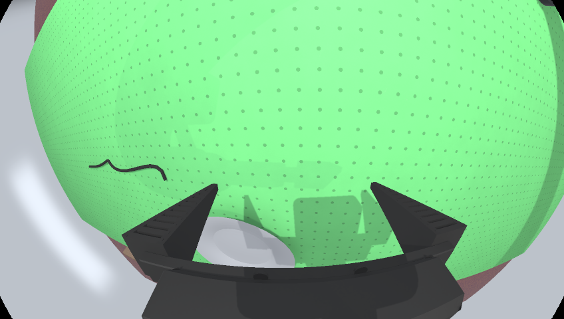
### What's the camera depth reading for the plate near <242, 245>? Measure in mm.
Approximately 248 mm.

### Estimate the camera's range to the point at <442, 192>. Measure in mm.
Approximately 161 mm.

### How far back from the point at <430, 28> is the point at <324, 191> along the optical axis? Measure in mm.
Approximately 90 mm.

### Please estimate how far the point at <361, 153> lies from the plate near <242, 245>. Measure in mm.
Approximately 197 mm.

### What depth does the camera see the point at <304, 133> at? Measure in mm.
Approximately 157 mm.

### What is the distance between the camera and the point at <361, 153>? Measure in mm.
Approximately 157 mm.

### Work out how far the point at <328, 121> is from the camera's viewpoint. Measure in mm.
Approximately 149 mm.

